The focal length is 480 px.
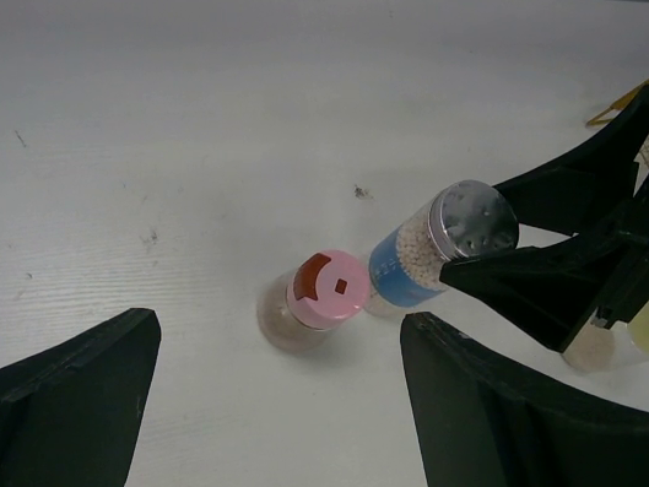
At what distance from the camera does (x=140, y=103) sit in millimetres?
415

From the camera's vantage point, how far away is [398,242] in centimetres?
33.9

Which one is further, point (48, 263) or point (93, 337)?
point (48, 263)

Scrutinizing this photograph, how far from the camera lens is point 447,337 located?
0.389 feet

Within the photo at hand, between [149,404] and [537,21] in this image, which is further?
[537,21]

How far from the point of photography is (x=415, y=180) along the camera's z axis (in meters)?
0.478

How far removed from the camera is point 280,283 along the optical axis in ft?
1.303

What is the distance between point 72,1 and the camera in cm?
42.7

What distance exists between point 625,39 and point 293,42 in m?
0.463

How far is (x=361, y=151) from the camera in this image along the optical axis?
1.544ft

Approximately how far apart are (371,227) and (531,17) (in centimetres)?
38.2

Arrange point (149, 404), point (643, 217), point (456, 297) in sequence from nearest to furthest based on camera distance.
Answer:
point (643, 217) < point (149, 404) < point (456, 297)

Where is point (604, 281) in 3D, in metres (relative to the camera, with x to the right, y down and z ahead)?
(0.131, 0.018, 0.231)

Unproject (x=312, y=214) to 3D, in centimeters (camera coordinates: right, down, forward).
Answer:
(-1.1, -2.6, 43.1)

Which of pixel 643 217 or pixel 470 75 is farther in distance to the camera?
pixel 470 75

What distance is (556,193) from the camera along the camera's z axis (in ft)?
0.988

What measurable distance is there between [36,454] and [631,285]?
0.238 meters

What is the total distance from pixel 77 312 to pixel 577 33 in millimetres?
663

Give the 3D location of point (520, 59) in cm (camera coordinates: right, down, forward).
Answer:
(23.1, -21.6, 58.6)

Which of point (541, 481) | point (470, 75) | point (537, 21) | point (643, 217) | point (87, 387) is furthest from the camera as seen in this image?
point (537, 21)

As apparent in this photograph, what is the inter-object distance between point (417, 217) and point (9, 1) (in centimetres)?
39.8

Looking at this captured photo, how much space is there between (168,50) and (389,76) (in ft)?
0.733

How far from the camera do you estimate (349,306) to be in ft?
0.981
